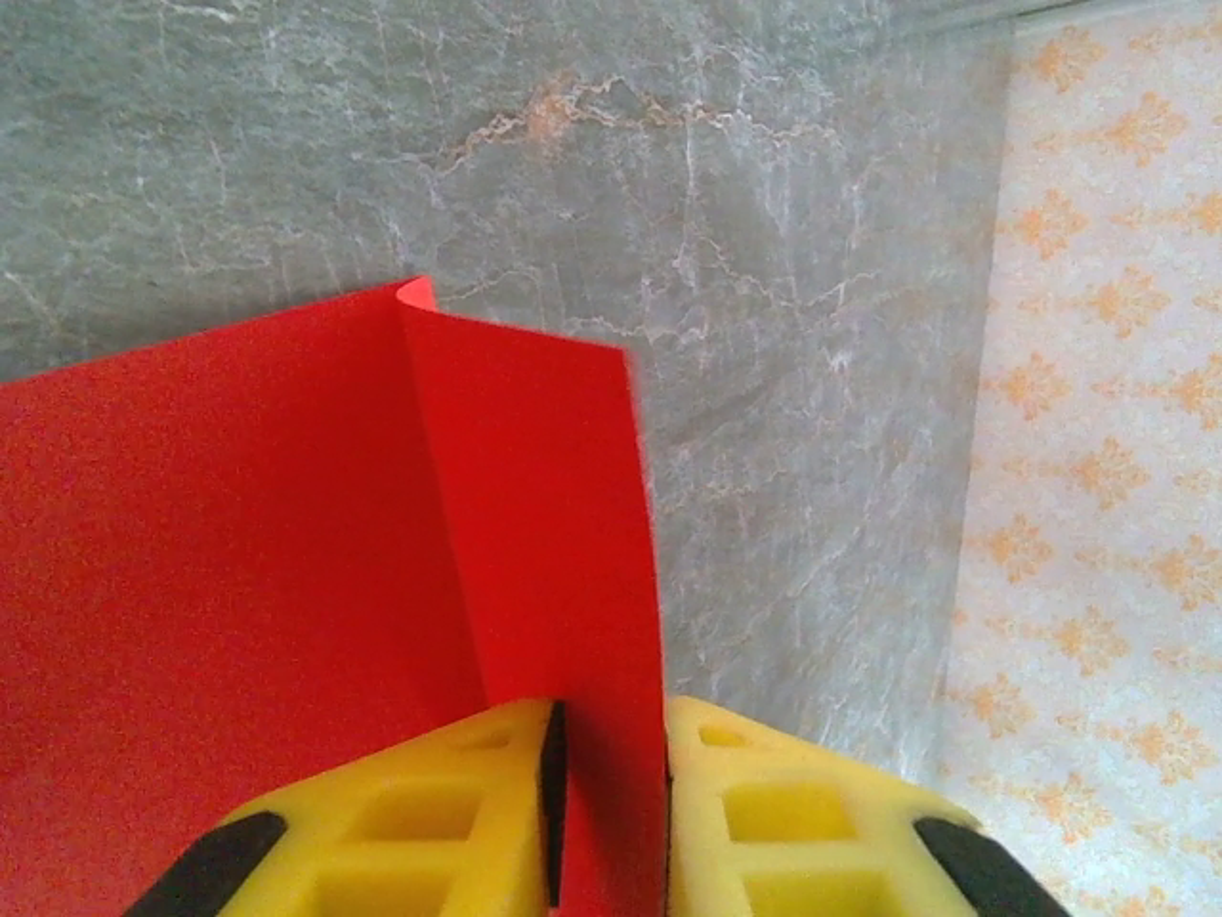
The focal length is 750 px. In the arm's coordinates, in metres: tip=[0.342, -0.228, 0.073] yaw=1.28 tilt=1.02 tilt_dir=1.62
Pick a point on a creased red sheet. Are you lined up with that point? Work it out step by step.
Creased red sheet: at (312, 533)
Where the gripper would land if lowered straight down: (345, 648)
Offset right in the picture: about -0.004 m
Offset up in the picture: about 0.021 m
Picture right, in the arm's axes = (cos(yaw), sin(yaw)) = (cos(1.28), sin(1.28)) = (0.287, 0.958)
Picture up, in the arm's axes = (-sin(yaw), cos(yaw)) = (-0.958, 0.287)
Move = offset right * picture right + offset up * picture up = -0.004 * (0.287, 0.958) + 0.021 * (-0.958, 0.287) = (-0.021, 0.002) m
New position = tip + move = (0.342, -0.228) + (-0.021, 0.002) = (0.321, -0.226) m
Length of the move = sqrt((-0.021)^2 + 0.002^2) = 0.021 m
Lined up (within 0.02 m)? 0.021 >= 0.02, so no
